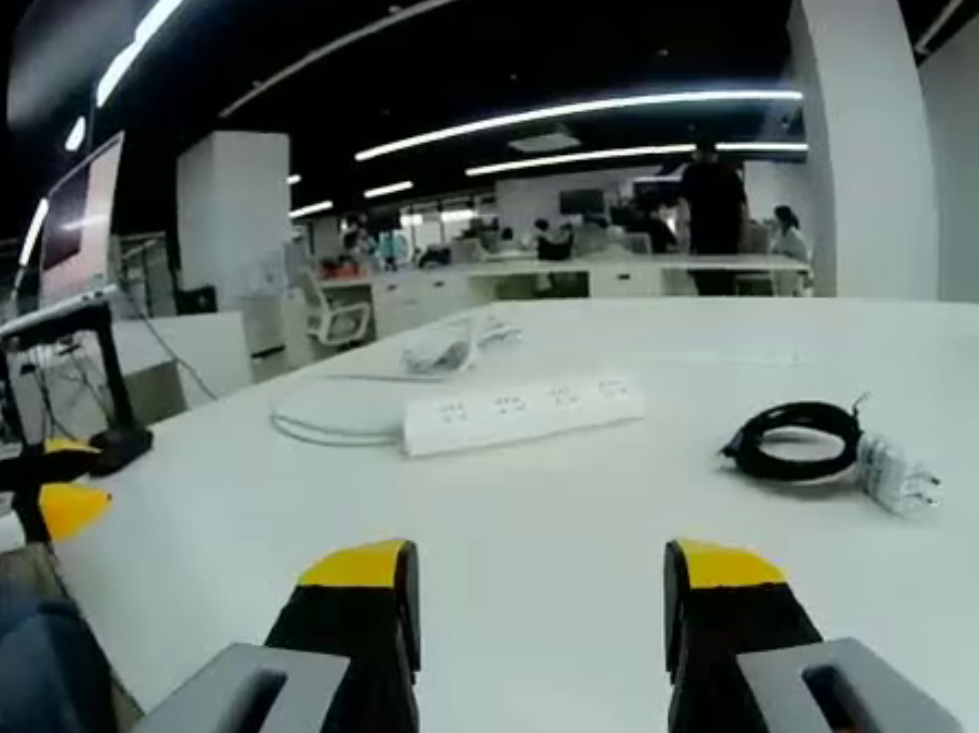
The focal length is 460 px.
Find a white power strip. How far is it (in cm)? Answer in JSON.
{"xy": [474, 419], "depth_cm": 36.1}
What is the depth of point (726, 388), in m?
0.450
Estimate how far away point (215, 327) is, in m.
1.742
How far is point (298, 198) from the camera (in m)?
4.990
